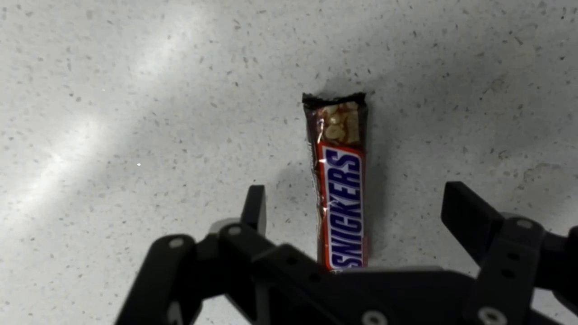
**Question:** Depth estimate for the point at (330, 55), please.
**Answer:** approximately 7.1 inches

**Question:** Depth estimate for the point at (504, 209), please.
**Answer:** approximately 8.1 inches

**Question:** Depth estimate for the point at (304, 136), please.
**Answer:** approximately 7.6 inches

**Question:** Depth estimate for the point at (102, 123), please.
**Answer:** approximately 7.5 inches

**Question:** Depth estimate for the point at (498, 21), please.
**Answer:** approximately 6.9 inches

